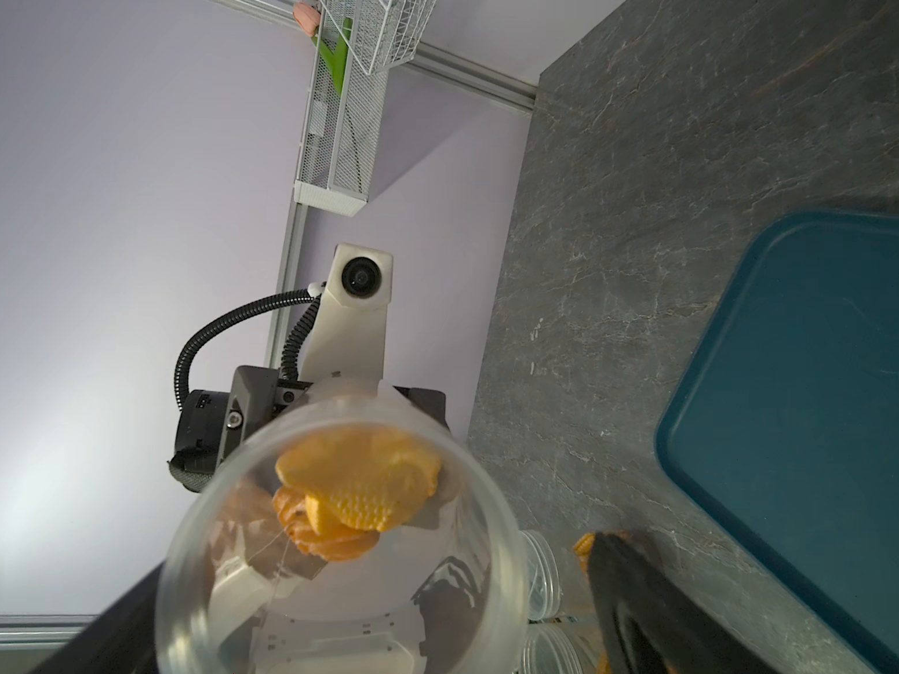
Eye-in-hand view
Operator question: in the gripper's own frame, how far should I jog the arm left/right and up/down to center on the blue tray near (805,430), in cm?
27.3 cm to the right and 8.3 cm down
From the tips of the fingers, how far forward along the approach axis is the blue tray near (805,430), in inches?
5.9 in
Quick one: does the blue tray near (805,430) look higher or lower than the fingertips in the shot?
higher
